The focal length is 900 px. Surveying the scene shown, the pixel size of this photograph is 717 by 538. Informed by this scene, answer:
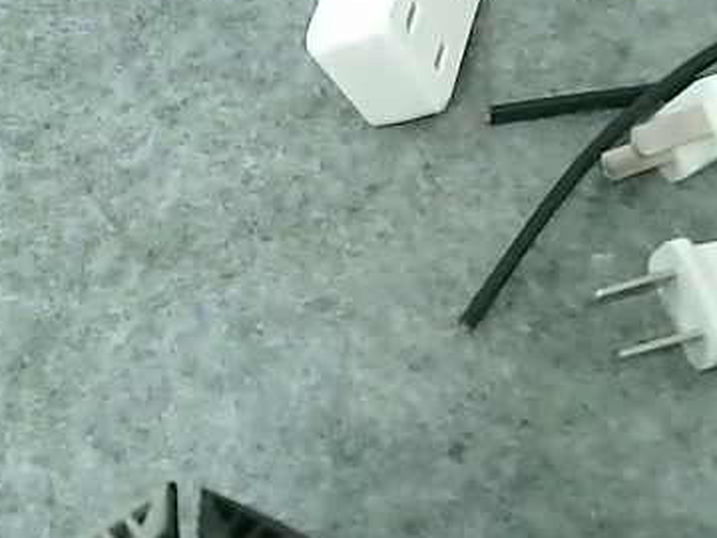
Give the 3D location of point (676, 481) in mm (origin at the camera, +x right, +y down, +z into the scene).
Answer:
(53, 36, 157)

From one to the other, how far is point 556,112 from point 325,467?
0.08 metres

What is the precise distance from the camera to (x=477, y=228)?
0.17m

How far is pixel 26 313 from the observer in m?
0.16

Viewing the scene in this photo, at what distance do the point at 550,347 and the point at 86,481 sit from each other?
3.36 inches

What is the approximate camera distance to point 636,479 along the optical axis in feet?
0.52

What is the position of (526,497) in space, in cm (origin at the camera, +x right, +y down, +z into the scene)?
(2.9, 3.9, 15.6)

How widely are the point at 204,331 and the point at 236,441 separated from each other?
21 millimetres

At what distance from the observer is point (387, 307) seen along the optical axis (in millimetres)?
165

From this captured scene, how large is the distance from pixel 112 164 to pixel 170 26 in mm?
30

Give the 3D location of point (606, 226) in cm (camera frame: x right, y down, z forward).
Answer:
(4.4, -0.7, 16.9)

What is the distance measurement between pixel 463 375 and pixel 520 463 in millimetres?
18

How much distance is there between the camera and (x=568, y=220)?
0.556 ft

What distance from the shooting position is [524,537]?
0.15 m

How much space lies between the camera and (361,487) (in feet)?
0.51

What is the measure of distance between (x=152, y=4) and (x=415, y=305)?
0.262ft

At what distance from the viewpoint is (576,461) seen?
0.16 meters

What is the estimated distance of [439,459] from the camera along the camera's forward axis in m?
0.16
